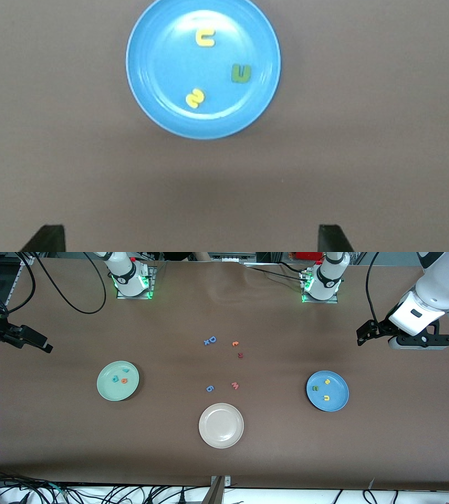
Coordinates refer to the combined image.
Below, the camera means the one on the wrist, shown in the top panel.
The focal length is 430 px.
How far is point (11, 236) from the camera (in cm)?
59.7
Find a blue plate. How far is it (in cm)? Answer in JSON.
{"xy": [156, 41], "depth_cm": 56.1}
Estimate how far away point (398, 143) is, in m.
0.574
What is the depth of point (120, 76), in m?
0.574
